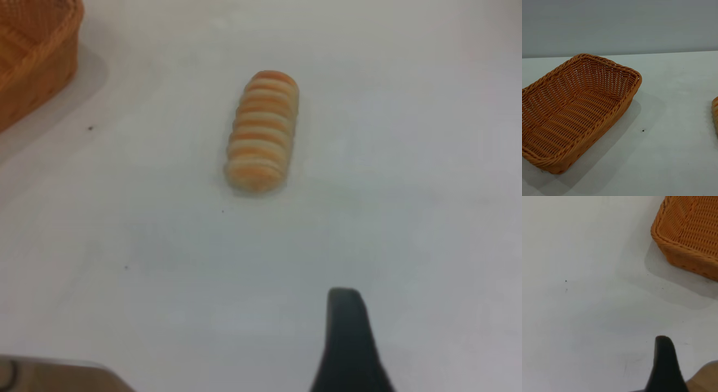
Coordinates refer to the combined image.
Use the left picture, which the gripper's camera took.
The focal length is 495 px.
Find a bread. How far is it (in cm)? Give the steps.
Location: (262, 131)
Endpoints: (251, 193), (273, 71)
Size in pixels = √((273 - 251)² + (193 - 71)²) = 124 px
True size ≈ 13.5 cm
Depth = focal length · true size / size in pixels = 495 · 13.5 / 124 = 53.9 cm
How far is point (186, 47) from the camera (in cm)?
61.4
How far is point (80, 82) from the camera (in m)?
0.582
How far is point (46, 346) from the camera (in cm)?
42.2
